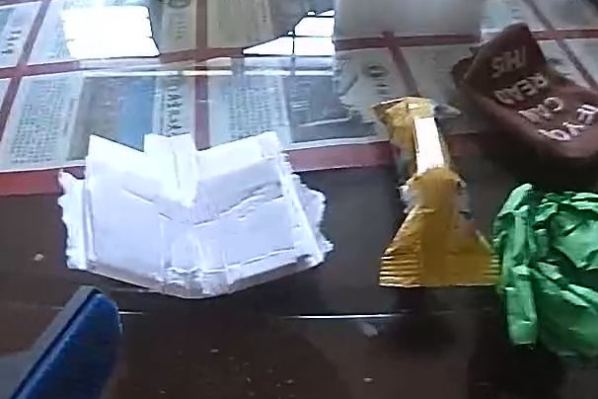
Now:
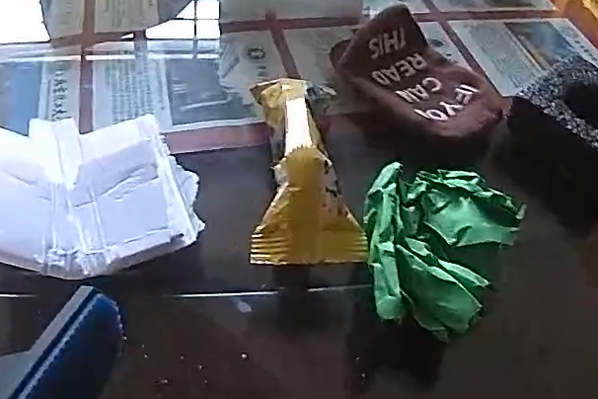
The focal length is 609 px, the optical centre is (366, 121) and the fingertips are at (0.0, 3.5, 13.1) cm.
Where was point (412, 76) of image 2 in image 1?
[534, 95]
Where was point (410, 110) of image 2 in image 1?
[533, 130]
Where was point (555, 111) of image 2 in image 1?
out of view
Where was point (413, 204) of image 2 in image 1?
[543, 227]
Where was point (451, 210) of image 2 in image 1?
[580, 233]
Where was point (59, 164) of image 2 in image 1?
[177, 181]
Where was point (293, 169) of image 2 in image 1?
[426, 190]
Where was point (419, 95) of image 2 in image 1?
[542, 115]
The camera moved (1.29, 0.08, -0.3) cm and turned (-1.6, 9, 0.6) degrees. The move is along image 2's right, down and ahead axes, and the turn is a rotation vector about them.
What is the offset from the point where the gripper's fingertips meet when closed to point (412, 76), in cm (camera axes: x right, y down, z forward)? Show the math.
Same point in image 1: (534, 95)
Lens distortion: too large to triangulate
Depth by eye ≈ 31.2 cm
Right of the camera = (x − centre x) × depth ÷ focal length = (412 − 366) × 31.2 ÷ 609 = 2.4 cm
Down from the camera = (y − centre y) × depth ÷ focal length = (76 − 121) × 31.2 ÷ 609 = -2.3 cm
Offset = (right, down, depth) − fingertips = (2.4, -2.3, 31.2) − (0.0, 3.5, 13.1) = (2.4, -5.8, 18.1) cm
Between the fingers? no
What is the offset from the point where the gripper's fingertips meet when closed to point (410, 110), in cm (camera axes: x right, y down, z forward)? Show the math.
Same point in image 1: (533, 130)
Lens distortion: too large to triangulate
Depth by eye ≈ 28.1 cm
Right of the camera = (x − centre x) × depth ÷ focal length = (410 − 366) × 28.1 ÷ 609 = 2.0 cm
Down from the camera = (y − centre y) × depth ÷ focal length = (110 − 121) × 28.1 ÷ 609 = -0.5 cm
Offset = (right, down, depth) − fingertips = (2.0, -0.5, 28.1) − (0.0, 3.5, 13.1) = (2.0, -4.0, 15.0) cm
Between the fingers? no
